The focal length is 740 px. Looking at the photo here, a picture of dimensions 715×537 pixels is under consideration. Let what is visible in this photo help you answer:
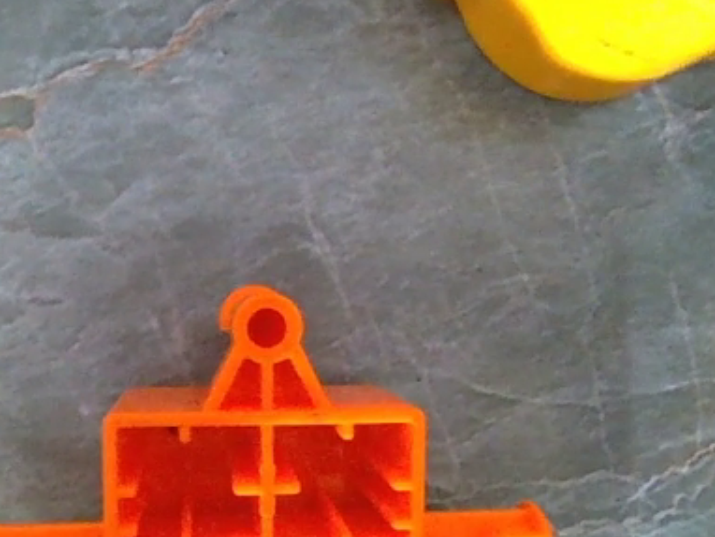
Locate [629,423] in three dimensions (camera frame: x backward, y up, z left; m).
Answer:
(-0.103, -0.021, -0.037)

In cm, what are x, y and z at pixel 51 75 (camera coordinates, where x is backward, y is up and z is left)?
(-8.8, 2.4, 3.7)

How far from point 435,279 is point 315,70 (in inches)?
1.21

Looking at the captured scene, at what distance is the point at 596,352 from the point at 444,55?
1.75 inches

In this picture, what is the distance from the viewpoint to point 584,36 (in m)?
0.08

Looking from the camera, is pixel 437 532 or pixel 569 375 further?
pixel 569 375

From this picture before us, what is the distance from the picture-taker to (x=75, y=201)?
8.9 cm

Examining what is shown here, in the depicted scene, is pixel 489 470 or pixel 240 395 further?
pixel 489 470

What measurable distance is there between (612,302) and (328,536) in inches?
2.04

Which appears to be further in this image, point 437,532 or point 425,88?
point 425,88

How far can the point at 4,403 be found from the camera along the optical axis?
86 mm

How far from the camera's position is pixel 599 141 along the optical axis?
0.10 m

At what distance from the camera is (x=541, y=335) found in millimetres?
101

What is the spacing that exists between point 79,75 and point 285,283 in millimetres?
36

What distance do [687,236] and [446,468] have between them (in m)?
0.05

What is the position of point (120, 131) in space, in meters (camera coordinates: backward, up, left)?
(-0.090, 0.017, 0.029)

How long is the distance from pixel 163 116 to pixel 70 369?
0.03m

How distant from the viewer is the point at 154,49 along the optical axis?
0.300 ft

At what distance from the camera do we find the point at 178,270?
91mm

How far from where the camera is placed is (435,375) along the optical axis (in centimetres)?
9.8

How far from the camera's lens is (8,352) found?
0.283 ft
